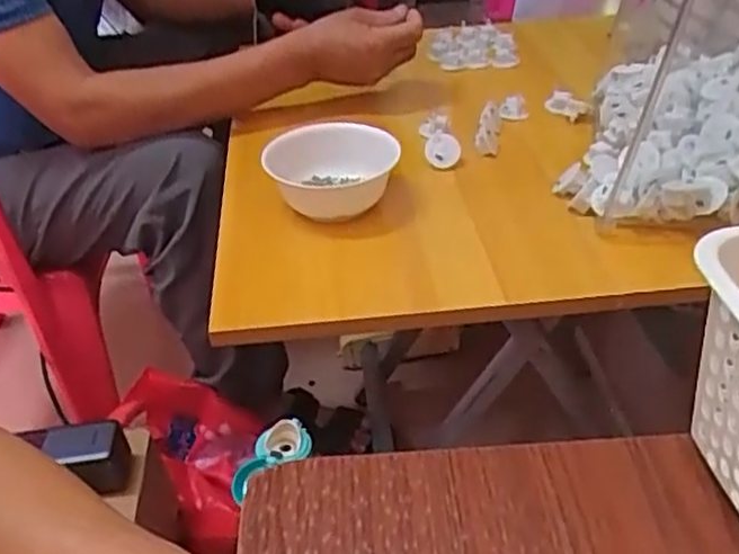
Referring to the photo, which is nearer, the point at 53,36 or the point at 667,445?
the point at 667,445

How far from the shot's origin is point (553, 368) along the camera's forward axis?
0.824 m

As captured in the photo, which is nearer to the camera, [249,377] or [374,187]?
[374,187]

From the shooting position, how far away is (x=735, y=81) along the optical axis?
2.203ft

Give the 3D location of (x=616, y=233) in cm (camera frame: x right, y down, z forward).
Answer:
(19.6, -3.5, 60.9)

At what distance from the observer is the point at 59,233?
84.4cm

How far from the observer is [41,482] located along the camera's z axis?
31.6 centimetres

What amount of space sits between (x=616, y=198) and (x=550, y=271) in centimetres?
12.9

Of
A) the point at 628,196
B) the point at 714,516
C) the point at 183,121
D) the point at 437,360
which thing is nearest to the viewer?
the point at 714,516

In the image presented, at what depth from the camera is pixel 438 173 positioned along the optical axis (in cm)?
71.4

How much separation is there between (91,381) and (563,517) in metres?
0.792

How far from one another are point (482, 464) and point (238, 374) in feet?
2.413

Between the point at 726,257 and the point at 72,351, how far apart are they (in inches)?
33.76

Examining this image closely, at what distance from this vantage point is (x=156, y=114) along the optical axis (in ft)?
2.545

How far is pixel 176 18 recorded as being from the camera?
1.144 metres

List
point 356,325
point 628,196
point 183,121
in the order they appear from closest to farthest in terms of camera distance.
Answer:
point 356,325, point 628,196, point 183,121

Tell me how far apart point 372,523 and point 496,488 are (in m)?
0.064

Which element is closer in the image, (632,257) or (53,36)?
(632,257)

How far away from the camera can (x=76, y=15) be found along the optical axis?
944mm

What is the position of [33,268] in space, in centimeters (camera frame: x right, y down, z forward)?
(-40.1, -1.0, 88.4)

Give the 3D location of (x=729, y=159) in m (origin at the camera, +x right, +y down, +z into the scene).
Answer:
(0.274, -0.090, 0.588)

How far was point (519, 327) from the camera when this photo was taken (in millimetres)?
804

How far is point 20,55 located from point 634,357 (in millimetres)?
888
